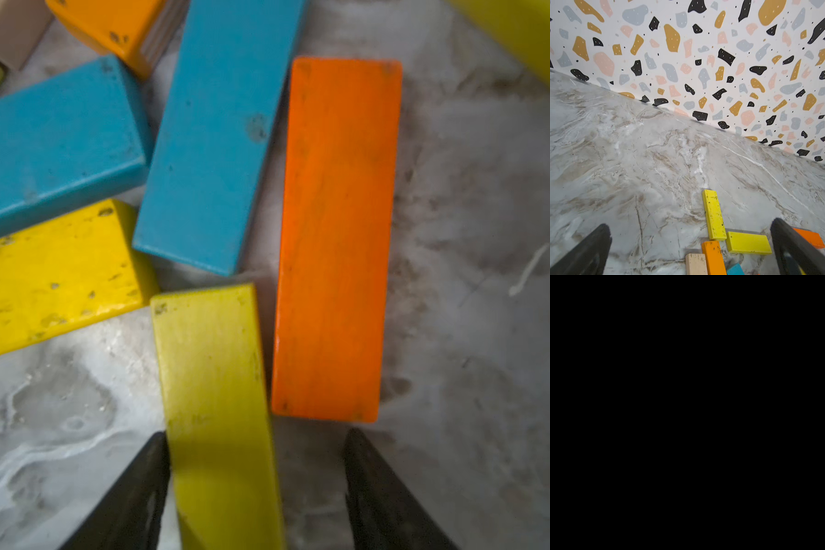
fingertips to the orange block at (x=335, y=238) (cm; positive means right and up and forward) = +2.0, +5.9, +1.5
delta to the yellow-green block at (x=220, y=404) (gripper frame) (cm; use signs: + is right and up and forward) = -1.1, +1.8, -0.1
